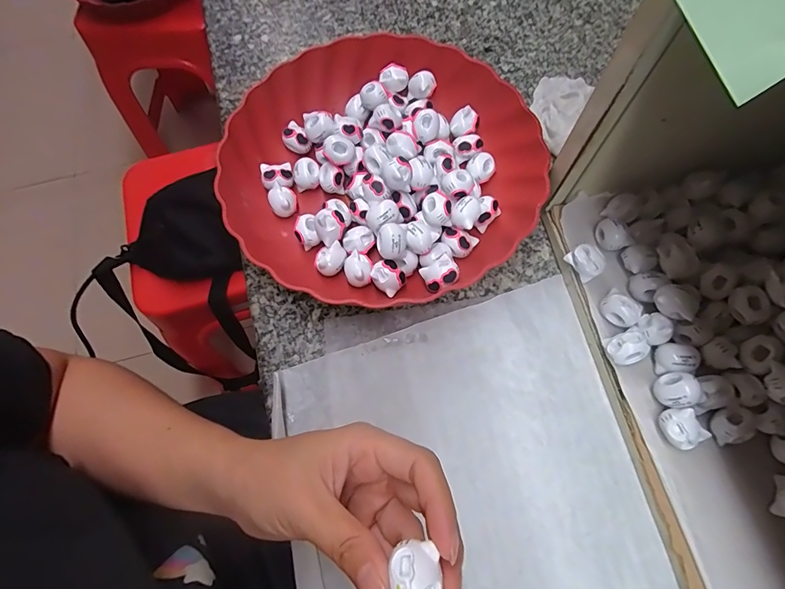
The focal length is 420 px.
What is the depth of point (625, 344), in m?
0.275
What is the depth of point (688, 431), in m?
0.259
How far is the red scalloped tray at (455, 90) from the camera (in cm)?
34.8
